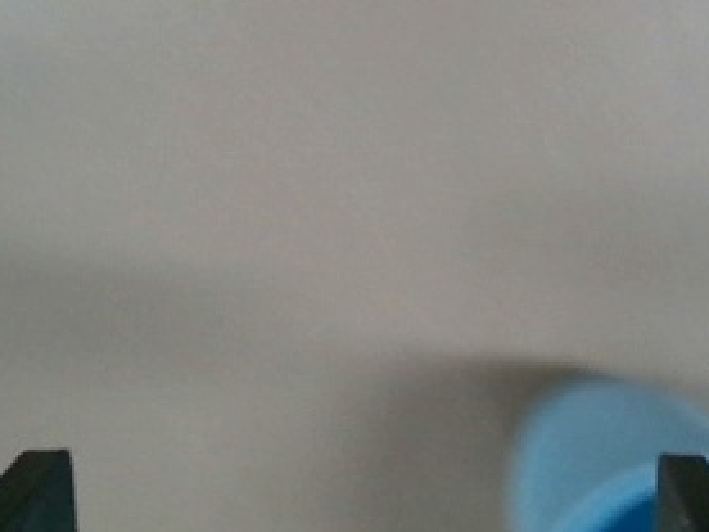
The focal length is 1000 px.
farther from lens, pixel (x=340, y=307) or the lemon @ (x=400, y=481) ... Not found
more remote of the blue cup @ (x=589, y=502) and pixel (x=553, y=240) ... Pixel (x=553, y=240)
